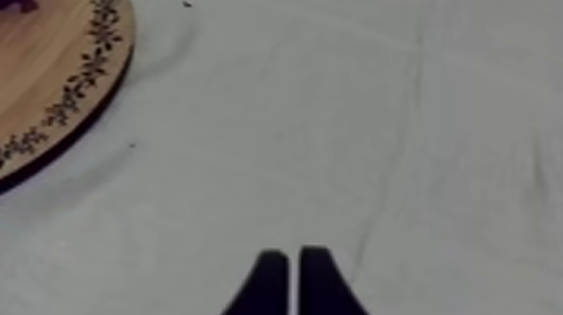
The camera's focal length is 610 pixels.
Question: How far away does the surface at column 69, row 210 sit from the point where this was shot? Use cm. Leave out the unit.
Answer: 29.7

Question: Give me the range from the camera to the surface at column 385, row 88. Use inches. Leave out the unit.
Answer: 15.8

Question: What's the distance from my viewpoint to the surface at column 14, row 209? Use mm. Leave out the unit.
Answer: 290

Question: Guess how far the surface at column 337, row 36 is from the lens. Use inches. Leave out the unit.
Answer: 17.0

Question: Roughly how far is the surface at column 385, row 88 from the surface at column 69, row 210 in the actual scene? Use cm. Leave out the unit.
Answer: 21.8

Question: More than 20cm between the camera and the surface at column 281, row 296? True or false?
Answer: false

